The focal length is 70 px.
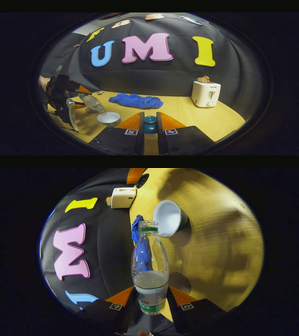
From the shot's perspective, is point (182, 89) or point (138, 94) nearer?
point (182, 89)

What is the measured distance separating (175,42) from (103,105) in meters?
0.658

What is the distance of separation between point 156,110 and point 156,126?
0.219 meters

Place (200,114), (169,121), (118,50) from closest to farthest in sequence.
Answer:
(169,121) → (200,114) → (118,50)

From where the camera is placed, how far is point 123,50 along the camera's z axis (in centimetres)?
43.3

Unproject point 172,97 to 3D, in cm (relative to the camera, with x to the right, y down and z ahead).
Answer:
(16.7, 6.6, 50.2)

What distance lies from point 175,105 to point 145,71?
32.3 cm

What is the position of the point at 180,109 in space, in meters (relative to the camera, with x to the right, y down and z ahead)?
(0.152, 0.113, 0.308)

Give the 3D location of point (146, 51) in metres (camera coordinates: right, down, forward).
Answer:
(-0.022, -0.295, 0.413)

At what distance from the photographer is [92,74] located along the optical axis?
0.583m

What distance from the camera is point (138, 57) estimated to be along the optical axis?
1.455ft

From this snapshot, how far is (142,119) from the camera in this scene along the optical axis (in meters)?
0.107

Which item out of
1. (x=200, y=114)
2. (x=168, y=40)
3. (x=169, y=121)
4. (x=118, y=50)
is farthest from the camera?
(x=118, y=50)

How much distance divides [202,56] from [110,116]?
2.298ft

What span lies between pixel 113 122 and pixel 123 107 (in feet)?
0.577

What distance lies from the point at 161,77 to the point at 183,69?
16.8cm

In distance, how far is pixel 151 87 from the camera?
52.9 centimetres

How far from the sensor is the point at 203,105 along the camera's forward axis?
0.281 metres

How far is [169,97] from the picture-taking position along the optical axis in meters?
0.515

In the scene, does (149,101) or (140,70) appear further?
(140,70)

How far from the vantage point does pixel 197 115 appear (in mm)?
240

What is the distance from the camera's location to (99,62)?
513mm

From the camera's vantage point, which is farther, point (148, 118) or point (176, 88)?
point (176, 88)
